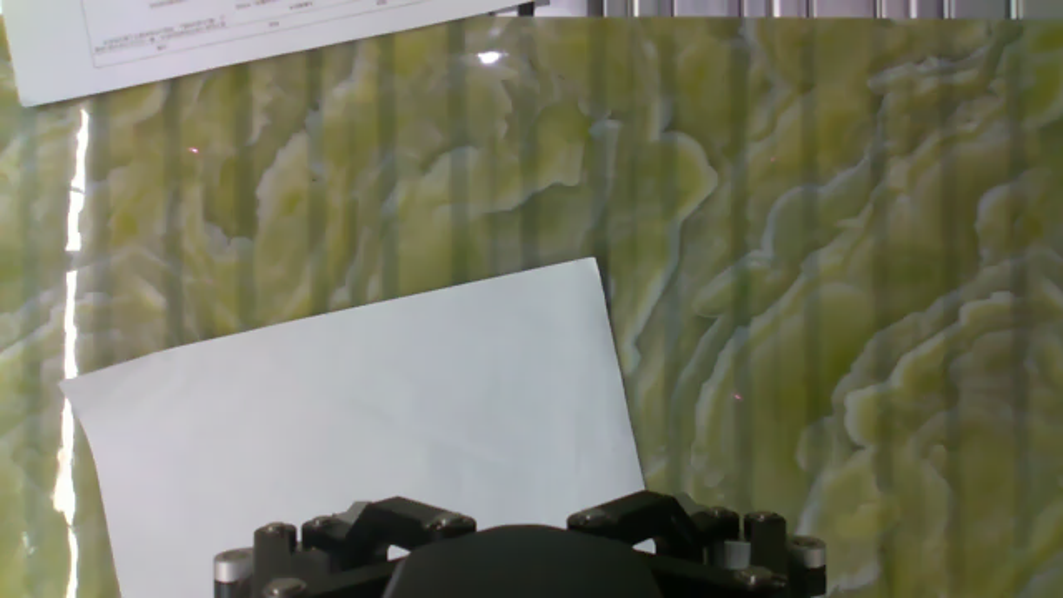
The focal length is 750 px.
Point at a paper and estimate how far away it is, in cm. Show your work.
Pixel: (434, 397)
Edge pixels: (102, 493), (620, 382)
Size in the image = sqrt((620 - 102)^2 + (493 - 382)^2) = 530 px
Physical size ≈ 29.3 cm
Distance = focal length * physical size / size in the image = 750 * 29.3 / 530 = 41.5 cm
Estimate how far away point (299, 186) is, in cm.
41.9
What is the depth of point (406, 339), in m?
0.419
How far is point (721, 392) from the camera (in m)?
0.423
